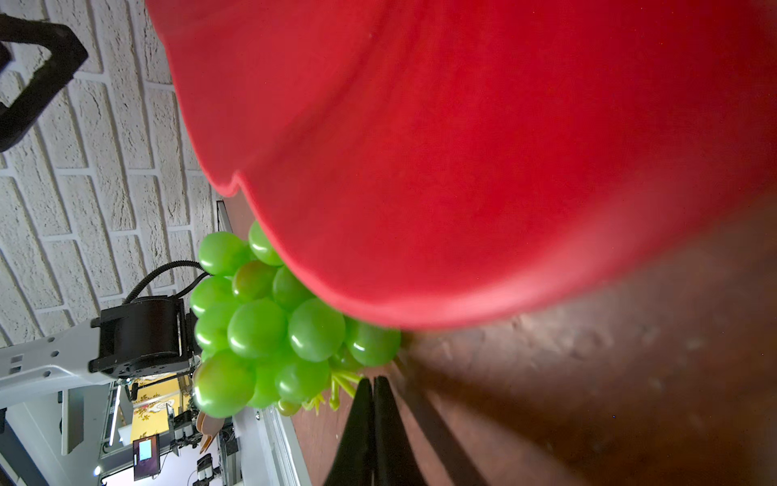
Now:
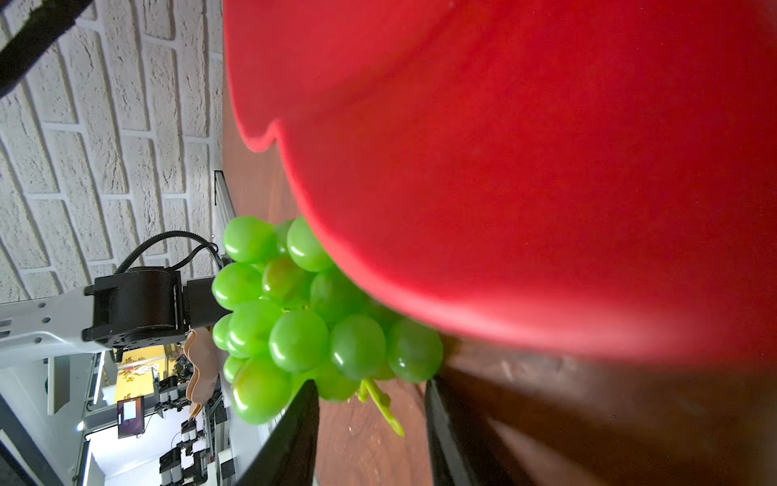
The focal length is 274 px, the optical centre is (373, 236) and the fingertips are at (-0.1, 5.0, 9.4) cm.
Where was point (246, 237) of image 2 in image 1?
[219, 251]
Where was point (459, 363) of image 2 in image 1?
[412, 349]
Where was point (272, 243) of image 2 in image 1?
[244, 254]
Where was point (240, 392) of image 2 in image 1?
[201, 386]
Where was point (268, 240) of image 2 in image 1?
[240, 252]
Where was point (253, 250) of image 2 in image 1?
[226, 262]
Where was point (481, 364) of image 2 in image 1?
[428, 348]
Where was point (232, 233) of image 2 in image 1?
[206, 248]
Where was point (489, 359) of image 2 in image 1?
[434, 343]
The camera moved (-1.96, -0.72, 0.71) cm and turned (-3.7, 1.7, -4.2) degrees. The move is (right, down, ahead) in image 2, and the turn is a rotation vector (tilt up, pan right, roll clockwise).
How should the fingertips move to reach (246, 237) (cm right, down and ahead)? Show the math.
Match in image 1: (219, 251)
Lens distortion: small
With the camera's turn undone = (219, 251) rotated by (3.7, -1.7, 4.2) degrees = (208, 222)
Parallax in x = 208 - 246 = -38 px
Pixels from centre = 208 - 373 = -165 px
Depth = (focal length × move right - pixels from centre × move ahead) / parallax = (274 × (-1.96) - (-165) × 0.71) / (-38) = (-537.04 - (-117.15)) / (-38) = -419.89 / (-38) = 11.0 cm
Right of the camera = (x - centre x) × depth / focal length = (246 - 373) × 11.0 / 274 = -5.1 cm
Down from the camera = (y - centre y) × depth / focal length = (237 - 236) × 11.0 / 274 = 0.0 cm
Offset = (right, down, depth) - fingertips = (-5.1, 0.0, 11.0) - (-0.1, 5.0, 9.4) = (-5.0, -5.0, 1.6) cm
Is that point where the fingertips would close? no
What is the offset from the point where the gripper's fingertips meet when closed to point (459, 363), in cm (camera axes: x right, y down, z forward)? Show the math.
Match in image 1: (412, 349)
Lens distortion: small
With the camera's turn undone = (412, 349) rotated by (3.7, -1.7, 4.2) degrees = (395, 331)
Parallax in x = 395 - 459 = -64 px
Pixels from centre = 395 - 373 = 22 px
Depth = (focal length × move right - pixels from centre × move ahead) / parallax = (274 × (-1.96) - 22 × 0.71) / (-64) = (-537.04 - 15.62) / (-64) = -552.66 / (-64) = 8.6 cm
Right of the camera ≈ 2.7 cm
Down from the camera ≈ 3.7 cm
Offset = (right, down, depth) - fingertips = (2.7, 3.7, 8.6) - (-0.1, 5.0, 9.4) = (2.8, -1.3, -0.8) cm
Is that point where the fingertips would close? maybe
